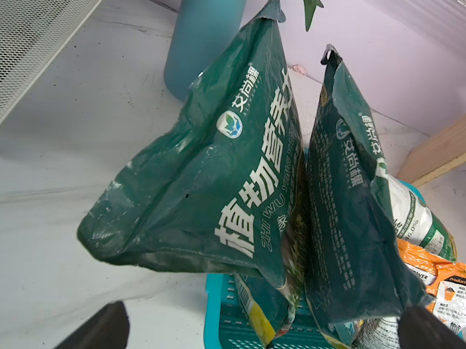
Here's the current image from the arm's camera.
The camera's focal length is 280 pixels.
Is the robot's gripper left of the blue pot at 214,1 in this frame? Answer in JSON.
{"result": false}
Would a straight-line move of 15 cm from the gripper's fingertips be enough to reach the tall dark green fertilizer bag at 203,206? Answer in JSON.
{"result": true}
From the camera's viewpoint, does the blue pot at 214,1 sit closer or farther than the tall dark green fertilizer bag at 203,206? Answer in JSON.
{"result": "farther"}
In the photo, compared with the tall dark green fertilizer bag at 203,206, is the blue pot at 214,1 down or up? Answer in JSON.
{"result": "up"}
